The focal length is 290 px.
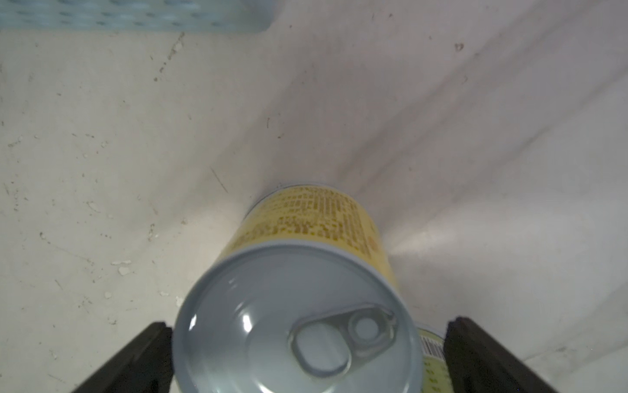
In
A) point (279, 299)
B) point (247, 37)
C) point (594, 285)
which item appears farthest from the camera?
point (594, 285)

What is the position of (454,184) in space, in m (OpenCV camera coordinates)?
(0.065, -0.006, 0.137)

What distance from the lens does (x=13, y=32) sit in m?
0.131

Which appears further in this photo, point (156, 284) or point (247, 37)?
point (156, 284)

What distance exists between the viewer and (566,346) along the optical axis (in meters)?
0.155

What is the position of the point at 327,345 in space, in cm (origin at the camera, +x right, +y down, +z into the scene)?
(0.4, 4.1, 9.2)

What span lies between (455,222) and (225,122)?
118 mm

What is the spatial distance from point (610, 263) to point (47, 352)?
0.305m

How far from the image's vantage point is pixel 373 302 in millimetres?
89

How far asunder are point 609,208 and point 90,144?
24.9 centimetres

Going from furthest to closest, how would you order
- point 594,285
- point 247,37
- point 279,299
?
point 594,285
point 247,37
point 279,299

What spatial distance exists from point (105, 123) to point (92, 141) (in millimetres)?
12

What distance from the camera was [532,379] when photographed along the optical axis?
0.072 metres

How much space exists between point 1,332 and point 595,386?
33.1cm

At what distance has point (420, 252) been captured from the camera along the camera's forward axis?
0.147 m

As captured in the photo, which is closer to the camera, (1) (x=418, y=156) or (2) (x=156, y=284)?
(1) (x=418, y=156)

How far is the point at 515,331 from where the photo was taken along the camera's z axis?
0.155 meters

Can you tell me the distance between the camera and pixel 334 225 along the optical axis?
3.95 inches

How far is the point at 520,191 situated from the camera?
13.6 cm

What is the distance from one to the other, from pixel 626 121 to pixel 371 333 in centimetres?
13.9

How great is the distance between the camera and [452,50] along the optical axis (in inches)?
4.81

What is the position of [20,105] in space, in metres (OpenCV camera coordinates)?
(-0.148, -0.043, 0.140)
